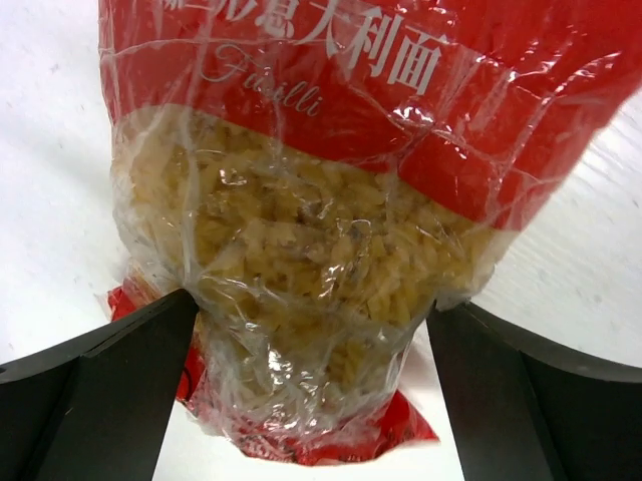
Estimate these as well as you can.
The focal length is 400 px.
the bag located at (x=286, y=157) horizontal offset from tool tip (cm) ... left: 0.5
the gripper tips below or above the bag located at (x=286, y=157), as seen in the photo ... below
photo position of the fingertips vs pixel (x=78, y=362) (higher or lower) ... higher
